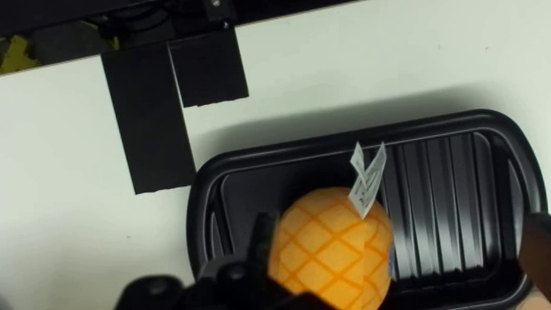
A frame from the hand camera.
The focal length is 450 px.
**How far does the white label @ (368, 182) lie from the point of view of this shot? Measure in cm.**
27.1 centimeters.

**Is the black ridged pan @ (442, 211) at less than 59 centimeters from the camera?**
Yes.

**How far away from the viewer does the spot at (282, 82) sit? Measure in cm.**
33.9 centimeters.

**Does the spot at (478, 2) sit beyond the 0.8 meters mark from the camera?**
No.

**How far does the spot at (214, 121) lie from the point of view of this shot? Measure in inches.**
13.7 inches.

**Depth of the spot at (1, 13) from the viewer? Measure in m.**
0.385 meters.

